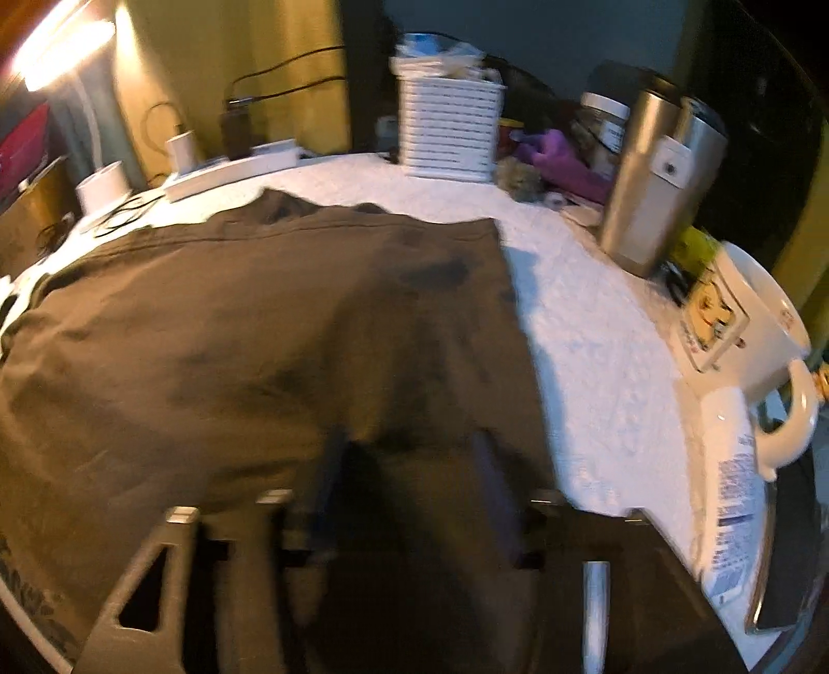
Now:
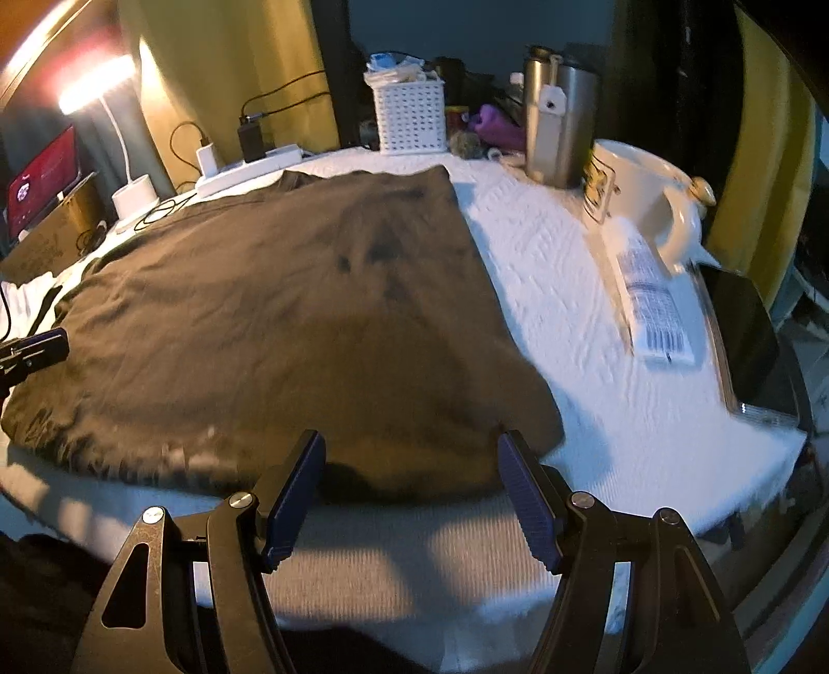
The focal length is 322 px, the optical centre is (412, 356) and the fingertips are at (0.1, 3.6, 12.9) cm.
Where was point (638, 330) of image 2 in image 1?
[709, 578]
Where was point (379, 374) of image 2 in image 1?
out of view
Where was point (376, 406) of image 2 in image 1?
out of view
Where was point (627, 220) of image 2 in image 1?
[741, 397]
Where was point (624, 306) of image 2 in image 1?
[706, 536]
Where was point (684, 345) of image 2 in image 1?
[740, 578]
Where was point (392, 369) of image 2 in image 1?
out of view
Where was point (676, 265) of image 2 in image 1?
[771, 468]
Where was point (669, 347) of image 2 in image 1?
[727, 588]
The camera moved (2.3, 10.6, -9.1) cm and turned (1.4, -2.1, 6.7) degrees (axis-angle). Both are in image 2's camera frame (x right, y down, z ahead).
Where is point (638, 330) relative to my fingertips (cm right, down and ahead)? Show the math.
In image 1: (709, 578)
Lens distortion: too large to triangulate
Depth ≈ 15.2 cm
Right of the camera ≈ 13.0 cm
Down from the camera ≈ -1.5 cm
From the fingertips = (right, down, depth) - fingertips = (13.0, -1.5, 15.2) - (0.1, 3.6, 12.9) = (12.9, -5.1, 2.3) cm
Would closing now pinch that exact spot? no
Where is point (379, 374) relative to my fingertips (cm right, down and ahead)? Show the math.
In image 1: out of view, so can't triangulate
Depth ≈ 14.6 cm
Right of the camera = (x - centre x) * depth / focal length = (379 - 412) * 14.6 / 322 = -1.5 cm
Down from the camera = (y - centre y) * depth / focal length = (374 - 356) * 14.6 / 322 = 0.8 cm
From the fingertips = (right, down, depth) - fingertips = (-1.5, 0.8, 14.6) - (0.1, 3.6, 12.9) = (-1.6, -2.8, 1.7) cm
Would closing now pinch that exact spot? no
